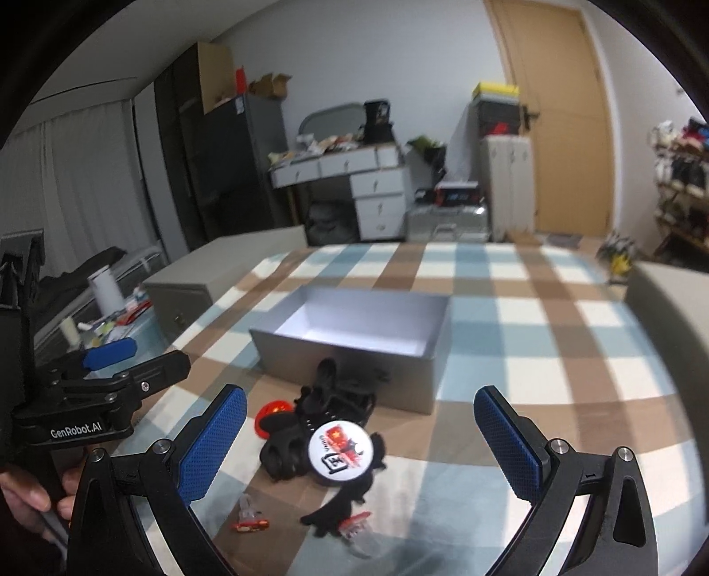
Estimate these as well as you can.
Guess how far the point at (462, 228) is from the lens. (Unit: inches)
53.6 in
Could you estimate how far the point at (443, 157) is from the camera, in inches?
64.3 in
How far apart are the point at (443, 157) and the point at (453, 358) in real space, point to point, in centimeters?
181.3 cm
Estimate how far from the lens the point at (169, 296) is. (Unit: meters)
0.572 m
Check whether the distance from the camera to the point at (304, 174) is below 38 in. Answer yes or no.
no
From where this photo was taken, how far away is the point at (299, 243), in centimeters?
72.6 cm
